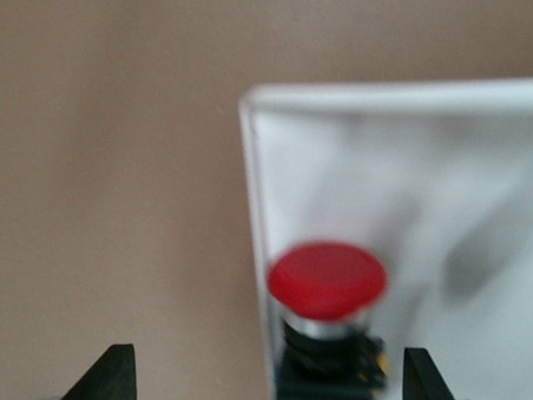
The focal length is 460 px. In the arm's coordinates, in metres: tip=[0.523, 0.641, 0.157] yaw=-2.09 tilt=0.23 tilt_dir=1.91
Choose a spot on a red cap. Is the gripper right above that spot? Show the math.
Red cap: at (328, 281)
Where the gripper would land: (283, 327)
Offset right in the picture ≈ 0.017 m
Offset up in the picture ≈ 0.018 m
Picture right, in the arm's axes = (cos(yaw), sin(yaw)) = (cos(-2.09), sin(-2.09)) = (-0.496, -0.868)
Picture up, in the arm's axes = (-sin(yaw), cos(yaw)) = (0.868, -0.496)
Move = offset right * picture right + offset up * picture up = 0.017 * (-0.496, -0.868) + 0.018 * (0.868, -0.496) = (0.007, -0.024) m
Goal = tip + move = (0.523, 0.641) + (0.007, -0.024) = (0.530, 0.617) m
Distance to move = sqrt(0.007^2 + (-0.024)^2) = 0.025 m
Lined up (within 0.02 m)? 0.025 >= 0.02, so no
